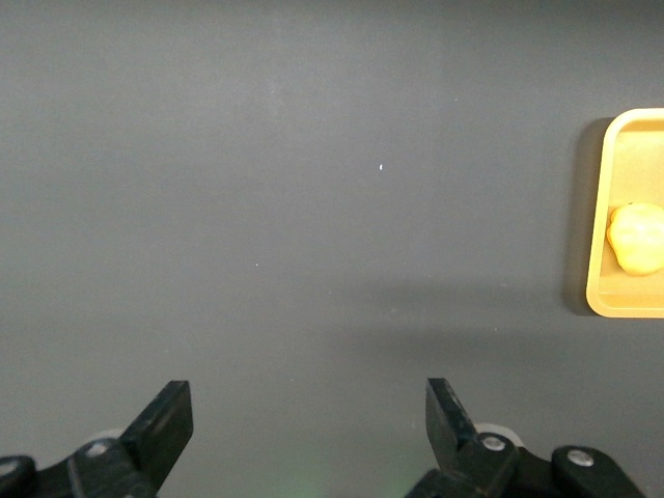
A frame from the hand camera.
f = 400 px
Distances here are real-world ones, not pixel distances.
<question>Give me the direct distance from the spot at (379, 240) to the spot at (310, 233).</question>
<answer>Approx. 0.095 m</answer>
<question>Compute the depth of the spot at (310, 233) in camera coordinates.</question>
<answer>Approx. 0.557 m</answer>
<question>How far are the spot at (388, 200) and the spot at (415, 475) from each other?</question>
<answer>Approx. 0.428 m</answer>
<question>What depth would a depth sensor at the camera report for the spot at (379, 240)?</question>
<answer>Approx. 0.553 m</answer>
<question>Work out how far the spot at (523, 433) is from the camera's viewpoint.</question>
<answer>Approx. 0.597 m</answer>
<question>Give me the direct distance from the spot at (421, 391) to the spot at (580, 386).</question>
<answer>Approx. 0.228 m</answer>
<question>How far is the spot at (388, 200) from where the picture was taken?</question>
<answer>Approx. 0.542 m</answer>
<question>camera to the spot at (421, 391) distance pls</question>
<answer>Approx. 0.594 m</answer>
